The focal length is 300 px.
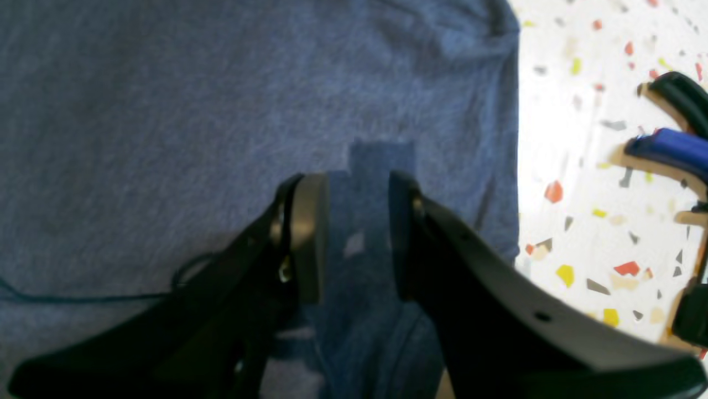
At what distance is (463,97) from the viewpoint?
192mm

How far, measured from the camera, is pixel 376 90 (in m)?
0.186

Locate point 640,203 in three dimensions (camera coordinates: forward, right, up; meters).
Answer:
(0.209, 0.199, -0.002)

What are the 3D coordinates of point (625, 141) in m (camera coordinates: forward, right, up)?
(0.215, 0.194, 0.042)

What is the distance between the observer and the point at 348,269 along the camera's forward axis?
0.173 metres

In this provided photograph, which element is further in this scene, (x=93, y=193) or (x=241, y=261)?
(x=93, y=193)

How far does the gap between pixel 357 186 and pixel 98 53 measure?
160 millimetres

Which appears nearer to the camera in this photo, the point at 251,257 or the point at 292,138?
the point at 251,257

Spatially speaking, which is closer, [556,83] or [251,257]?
[251,257]

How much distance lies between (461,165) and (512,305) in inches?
5.57

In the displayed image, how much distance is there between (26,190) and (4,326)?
0.068 meters

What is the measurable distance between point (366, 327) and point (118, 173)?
158 millimetres

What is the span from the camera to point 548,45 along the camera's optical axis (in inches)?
8.46

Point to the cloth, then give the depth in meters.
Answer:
(166,110), 0.167 meters

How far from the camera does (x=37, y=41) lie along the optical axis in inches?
6.28

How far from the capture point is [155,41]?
170 millimetres

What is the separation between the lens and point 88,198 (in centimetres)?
15.7

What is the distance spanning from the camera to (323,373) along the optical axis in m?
0.166
